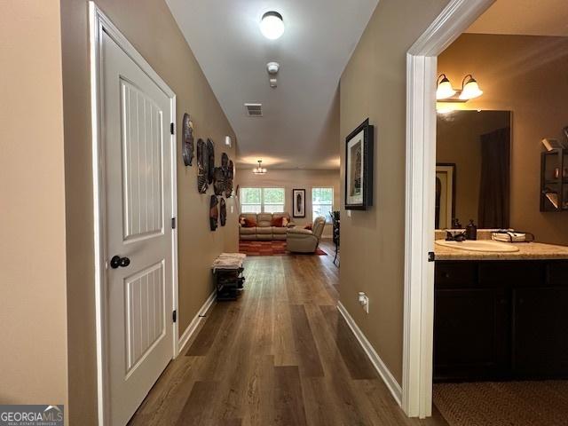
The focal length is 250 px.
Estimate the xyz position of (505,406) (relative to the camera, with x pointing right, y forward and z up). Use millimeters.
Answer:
(1282, 1430, -1123)

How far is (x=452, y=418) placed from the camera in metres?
1.35

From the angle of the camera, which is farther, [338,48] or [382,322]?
[338,48]

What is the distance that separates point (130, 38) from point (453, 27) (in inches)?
63.1

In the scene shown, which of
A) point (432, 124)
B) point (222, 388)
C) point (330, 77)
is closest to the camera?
point (432, 124)

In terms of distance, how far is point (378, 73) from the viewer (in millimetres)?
1796

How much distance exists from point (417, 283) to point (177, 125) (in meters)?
2.03

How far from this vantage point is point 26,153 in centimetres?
94

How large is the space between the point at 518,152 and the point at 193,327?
10.7 feet

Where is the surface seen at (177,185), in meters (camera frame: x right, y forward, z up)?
(-0.85, 1.96, 0.22)

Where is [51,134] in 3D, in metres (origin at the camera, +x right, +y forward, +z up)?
(-0.87, 0.93, 0.29)

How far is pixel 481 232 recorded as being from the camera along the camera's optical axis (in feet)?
6.89

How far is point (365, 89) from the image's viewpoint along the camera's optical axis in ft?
6.75

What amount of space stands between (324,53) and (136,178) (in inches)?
80.0

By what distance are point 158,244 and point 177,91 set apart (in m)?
1.25

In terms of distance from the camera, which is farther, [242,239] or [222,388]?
[242,239]

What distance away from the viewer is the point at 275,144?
5.67 meters

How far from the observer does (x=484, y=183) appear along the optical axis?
7.02 feet

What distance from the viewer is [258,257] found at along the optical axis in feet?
19.3

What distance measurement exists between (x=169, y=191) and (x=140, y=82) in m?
0.73

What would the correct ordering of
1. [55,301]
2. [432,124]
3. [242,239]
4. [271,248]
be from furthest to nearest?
1. [242,239]
2. [271,248]
3. [432,124]
4. [55,301]

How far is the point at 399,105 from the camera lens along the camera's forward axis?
58.2 inches

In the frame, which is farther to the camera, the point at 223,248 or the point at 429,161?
the point at 223,248
